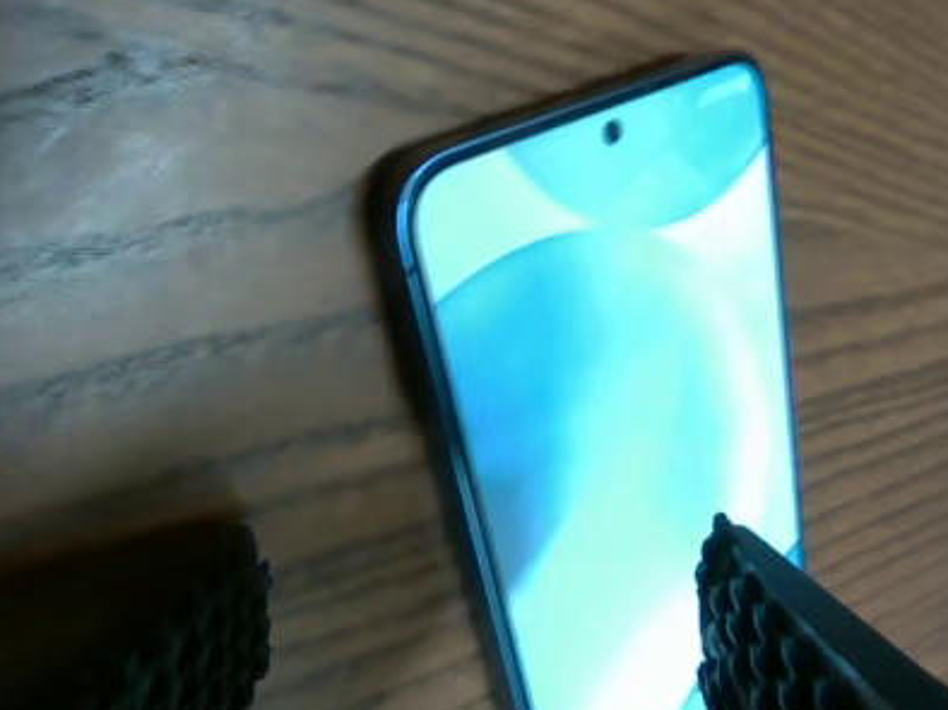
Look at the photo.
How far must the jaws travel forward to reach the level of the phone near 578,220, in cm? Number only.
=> 3
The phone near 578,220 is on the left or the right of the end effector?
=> right
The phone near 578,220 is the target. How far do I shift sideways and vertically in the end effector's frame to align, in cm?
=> right: 2, then up: 3
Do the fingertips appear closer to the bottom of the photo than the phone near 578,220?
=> yes
